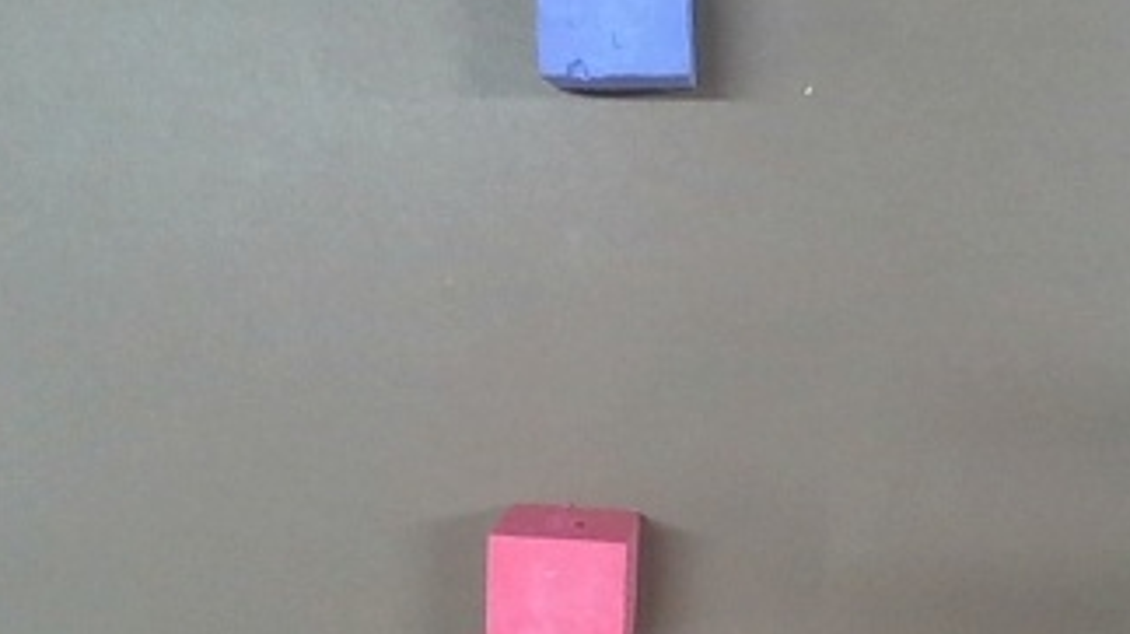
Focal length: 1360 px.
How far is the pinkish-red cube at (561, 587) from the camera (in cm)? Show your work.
True size ≈ 6.3 cm
Edge pixels: (489, 583), (636, 593)
Size in the image = √((636 - 489)² + (593 - 583)²) = 147 px
Distance from the camera = focal length × true size / size in the image = 1360 × 6.3 / 147 = 58.3 cm
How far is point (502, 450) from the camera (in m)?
0.634
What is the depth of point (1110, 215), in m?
0.615
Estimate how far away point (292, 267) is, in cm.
62.0
